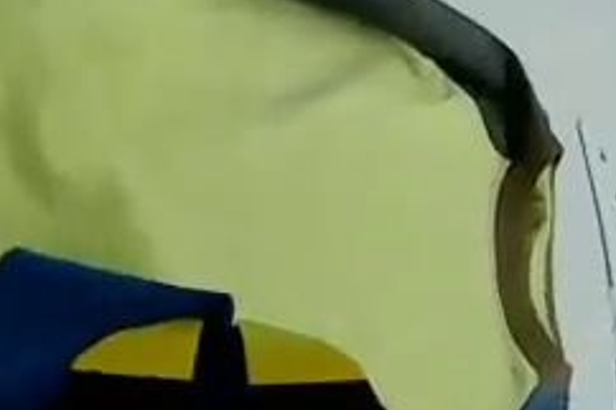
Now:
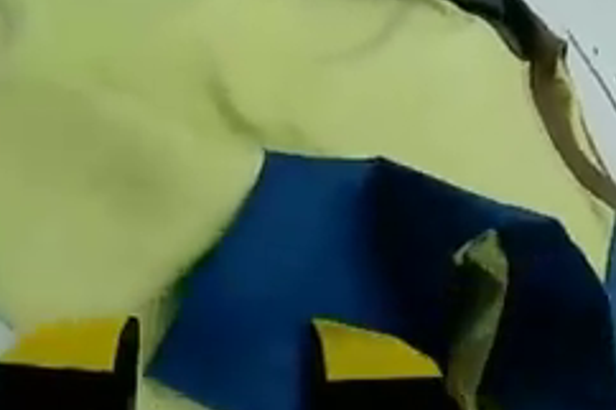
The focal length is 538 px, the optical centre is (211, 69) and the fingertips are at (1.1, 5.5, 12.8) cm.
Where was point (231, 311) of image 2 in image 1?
out of view
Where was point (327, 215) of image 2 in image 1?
[65, 335]
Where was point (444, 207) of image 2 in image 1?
[233, 350]
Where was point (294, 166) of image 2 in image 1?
[38, 273]
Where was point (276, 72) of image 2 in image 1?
[130, 116]
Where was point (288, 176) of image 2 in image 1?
[23, 285]
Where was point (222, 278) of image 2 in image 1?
out of view
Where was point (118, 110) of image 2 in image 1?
out of view
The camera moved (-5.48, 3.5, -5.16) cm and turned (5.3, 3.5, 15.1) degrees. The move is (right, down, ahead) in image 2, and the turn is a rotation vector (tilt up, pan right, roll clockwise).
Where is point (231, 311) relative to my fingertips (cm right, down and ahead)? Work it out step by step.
In image 1: out of view, so can't triangulate
Depth by eye ≈ 13.7 cm
Right of the camera ≈ 0.6 cm
Down from the camera ≈ 6.6 cm
Offset = (right, down, depth) − fingertips = (0.6, 6.6, 13.7) − (1.1, 5.5, 12.8) = (-0.5, 1.1, 0.9) cm
Between the fingers? maybe
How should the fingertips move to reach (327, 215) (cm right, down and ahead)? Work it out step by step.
In image 1: (65, 335)
Lens distortion: too large to triangulate
Depth by eye ≈ 16.5 cm
Right of the camera ≈ 3.7 cm
Down from the camera ≈ 4.6 cm
Offset = (right, down, depth) − fingertips = (3.7, 4.6, 16.5) − (1.1, 5.5, 12.8) = (2.6, -0.9, 3.7) cm
Between the fingers? no
